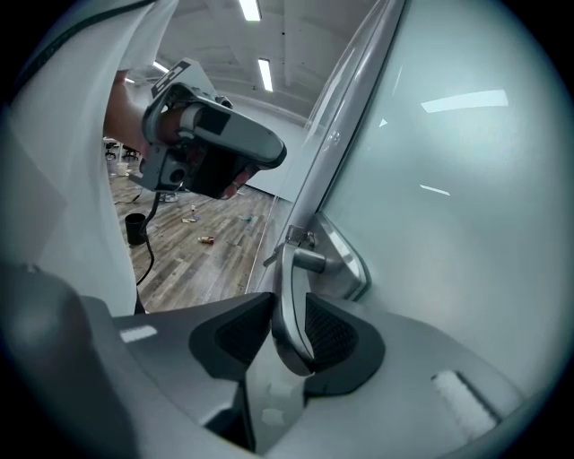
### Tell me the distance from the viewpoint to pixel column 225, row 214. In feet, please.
7.0 feet

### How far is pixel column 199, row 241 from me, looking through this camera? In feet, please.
4.5 feet

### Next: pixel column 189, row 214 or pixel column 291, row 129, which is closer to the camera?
Pixel column 189, row 214

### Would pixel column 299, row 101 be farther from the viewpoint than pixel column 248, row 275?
Yes

